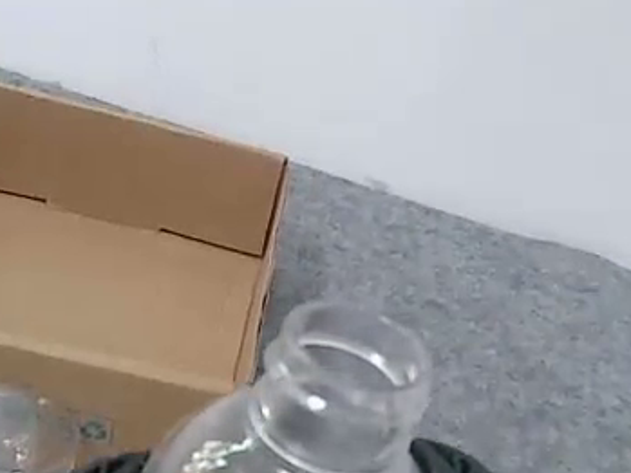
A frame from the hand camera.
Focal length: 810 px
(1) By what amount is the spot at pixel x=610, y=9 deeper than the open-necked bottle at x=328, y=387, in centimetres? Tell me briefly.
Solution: Around 35.4 centimetres deeper.
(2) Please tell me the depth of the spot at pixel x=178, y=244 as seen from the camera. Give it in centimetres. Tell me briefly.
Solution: Approximately 42.3 centimetres.
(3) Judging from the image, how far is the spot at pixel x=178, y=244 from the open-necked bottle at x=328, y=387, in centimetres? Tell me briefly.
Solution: My estimate is 32.3 centimetres.
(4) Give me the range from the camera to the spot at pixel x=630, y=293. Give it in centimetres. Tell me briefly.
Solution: 49.8 centimetres, roughly.
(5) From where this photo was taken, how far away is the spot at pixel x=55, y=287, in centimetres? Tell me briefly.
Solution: Estimated at 37.2 centimetres.
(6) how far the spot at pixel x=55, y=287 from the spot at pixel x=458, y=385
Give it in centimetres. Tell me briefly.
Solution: roughly 19.4 centimetres
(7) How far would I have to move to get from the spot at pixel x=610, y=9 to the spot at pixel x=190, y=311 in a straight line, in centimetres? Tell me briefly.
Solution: It comes to 28.5 centimetres.
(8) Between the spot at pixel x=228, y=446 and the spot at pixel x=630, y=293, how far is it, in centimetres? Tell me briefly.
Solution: ~43.6 centimetres
